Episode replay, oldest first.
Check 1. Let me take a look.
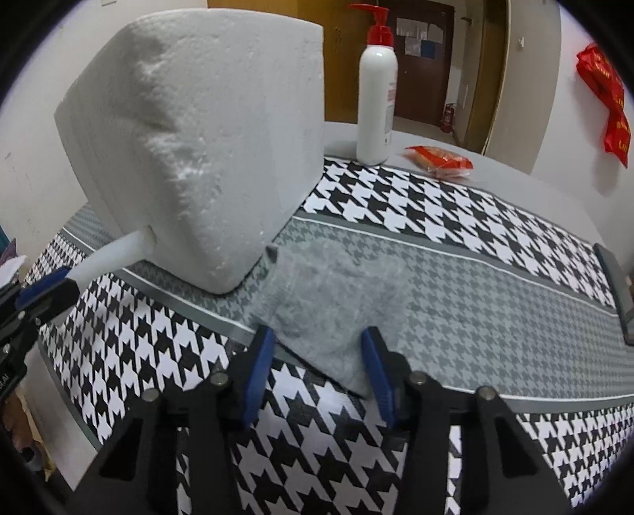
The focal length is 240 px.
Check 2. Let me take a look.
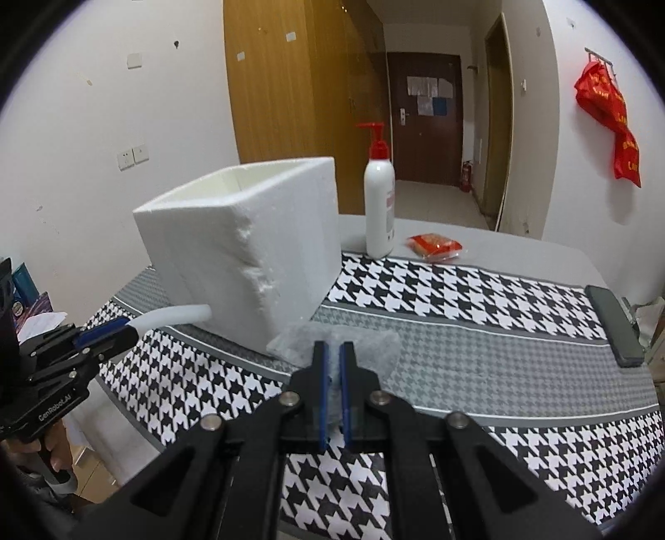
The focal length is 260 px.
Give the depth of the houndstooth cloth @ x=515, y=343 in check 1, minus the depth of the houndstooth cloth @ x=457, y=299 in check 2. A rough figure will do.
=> -175 mm
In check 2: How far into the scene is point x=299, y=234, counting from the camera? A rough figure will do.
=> about 229 mm
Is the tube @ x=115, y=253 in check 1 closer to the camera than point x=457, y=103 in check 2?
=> yes
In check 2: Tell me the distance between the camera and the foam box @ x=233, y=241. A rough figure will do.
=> about 166 mm
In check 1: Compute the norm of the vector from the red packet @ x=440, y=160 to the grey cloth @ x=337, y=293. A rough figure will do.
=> about 224 mm
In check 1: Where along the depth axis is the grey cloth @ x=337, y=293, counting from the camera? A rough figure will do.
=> about 124 mm
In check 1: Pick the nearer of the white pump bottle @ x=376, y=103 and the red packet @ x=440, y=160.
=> the white pump bottle
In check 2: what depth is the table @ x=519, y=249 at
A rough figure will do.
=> about 374 mm
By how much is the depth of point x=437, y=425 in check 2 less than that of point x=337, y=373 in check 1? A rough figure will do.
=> 48 mm
